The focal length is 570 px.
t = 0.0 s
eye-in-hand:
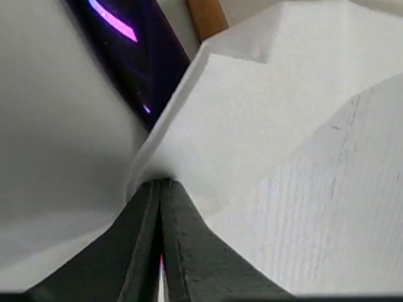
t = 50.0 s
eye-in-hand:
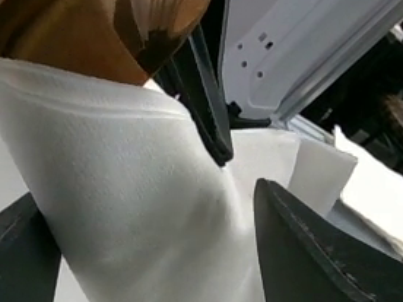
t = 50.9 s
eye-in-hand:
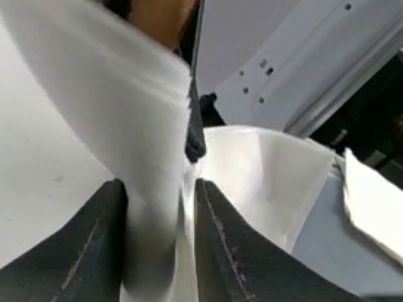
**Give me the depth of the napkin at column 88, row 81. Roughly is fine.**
About 10 cm from the camera.

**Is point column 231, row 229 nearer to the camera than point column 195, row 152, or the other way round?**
It's point column 231, row 229.

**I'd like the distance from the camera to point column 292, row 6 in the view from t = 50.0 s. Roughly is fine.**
Around 48 cm.

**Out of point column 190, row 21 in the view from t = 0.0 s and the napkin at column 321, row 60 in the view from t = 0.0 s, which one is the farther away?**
The napkin at column 321, row 60 in the view from t = 0.0 s is farther.

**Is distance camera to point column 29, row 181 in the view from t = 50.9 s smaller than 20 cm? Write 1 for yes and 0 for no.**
0

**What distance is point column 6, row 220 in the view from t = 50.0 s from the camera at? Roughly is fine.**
Depth: 11 cm.

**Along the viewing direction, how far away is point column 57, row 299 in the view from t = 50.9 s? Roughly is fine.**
About 8 cm.

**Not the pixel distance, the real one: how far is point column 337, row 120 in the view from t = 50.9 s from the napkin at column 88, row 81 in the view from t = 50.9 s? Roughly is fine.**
Close to 250 cm.

